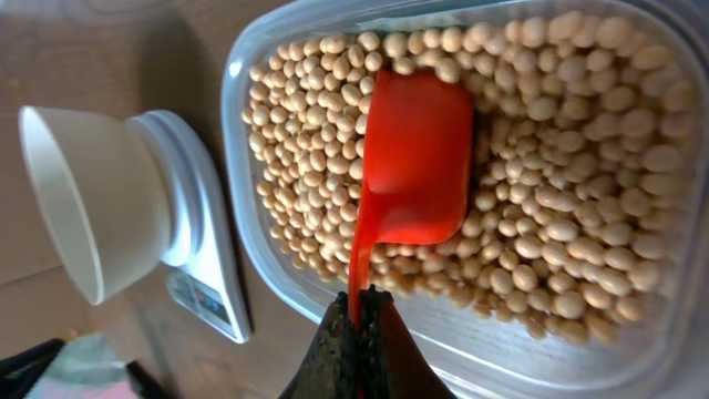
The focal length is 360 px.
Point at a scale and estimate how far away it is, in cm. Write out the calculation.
Pixel: (203, 280)
Edges: (162, 111), (217, 330)
Size in pixels = √((217 - 162)² + (330 - 111)²) = 226 px
True size ≈ 21.9 cm
Distance = focal length × true size / size in pixels = 360 × 21.9 / 226 = 34.9 cm
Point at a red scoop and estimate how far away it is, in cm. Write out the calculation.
Pixel: (419, 123)
Edges: (362, 196), (465, 208)
Size in pixels = √((465 - 362)² + (208 - 196)²) = 104 px
True size ≈ 3.1 cm
Distance = focal length × true size / size in pixels = 360 × 3.1 / 104 = 10.7 cm
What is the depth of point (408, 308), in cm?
13.7
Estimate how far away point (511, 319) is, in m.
0.110
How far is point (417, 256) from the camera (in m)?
0.128
